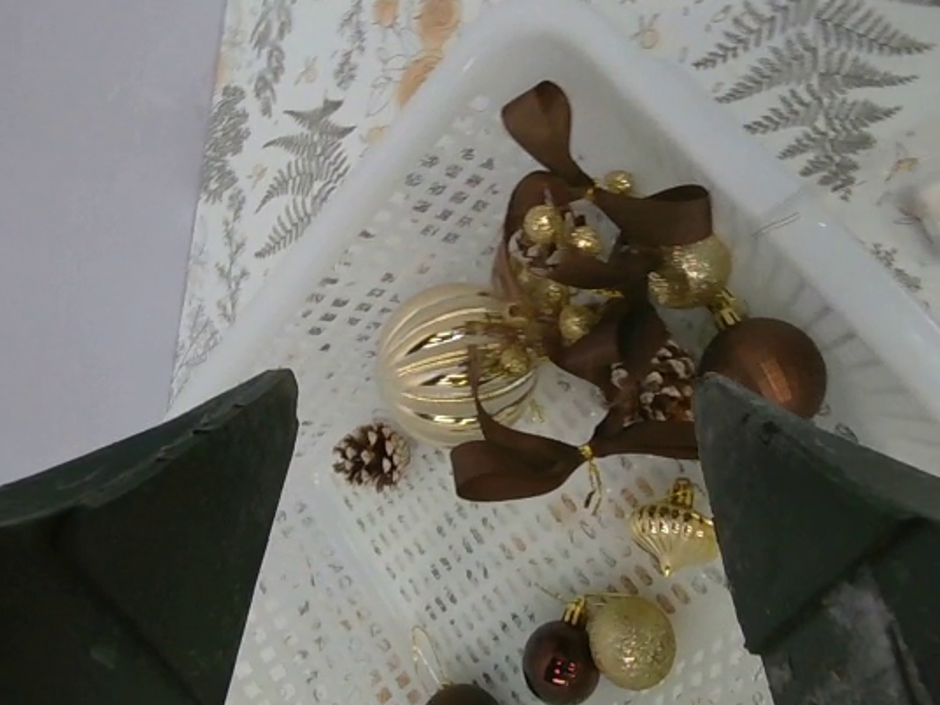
> Of the striped gold ball at (446, 363) or the brown ball at (763, 363), which one would someone be wrong to call the one on the right in this photo?
the striped gold ball
> Of the pine cone and the brown ball at (763, 363), how many sit further right in the photo than the brown ball at (763, 363): none or one?
none
> Which way, right or left, should the view swing so the shot moves off the glitter gold ball at (633, 642) and onto the pine cone?
left
> Scanning the photo from its right edge to its left, does the centre come after or before the glitter gold ball at (633, 642)?
after
